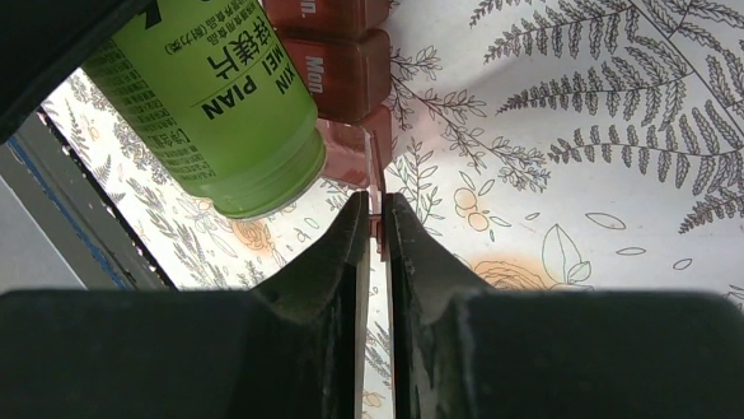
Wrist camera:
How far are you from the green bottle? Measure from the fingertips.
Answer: 2.4 in
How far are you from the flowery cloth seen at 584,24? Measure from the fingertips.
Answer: 3.2 in
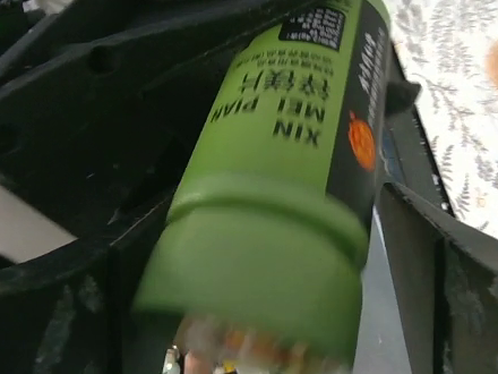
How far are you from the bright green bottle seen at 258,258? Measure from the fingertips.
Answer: 2.7 in
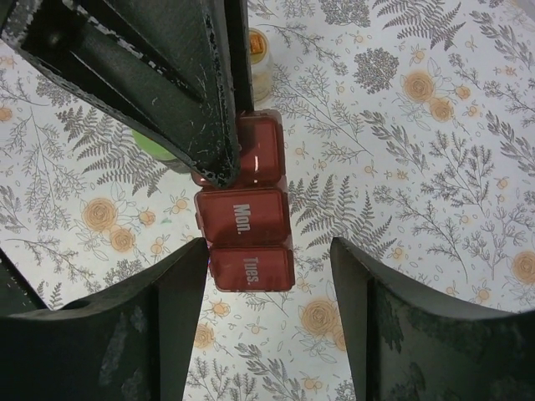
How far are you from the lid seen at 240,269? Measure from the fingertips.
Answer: 0.7 in
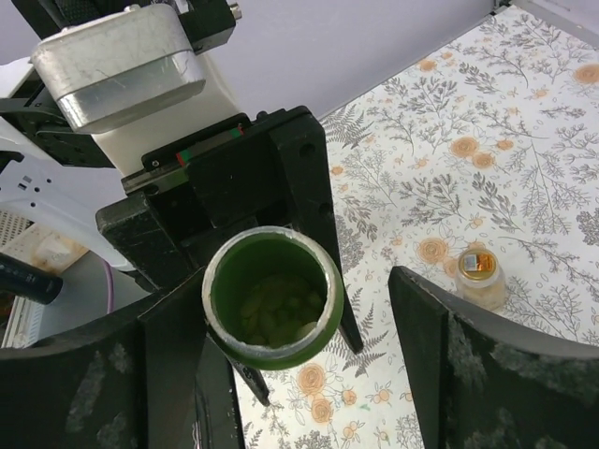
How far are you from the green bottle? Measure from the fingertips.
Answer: 0.5 in
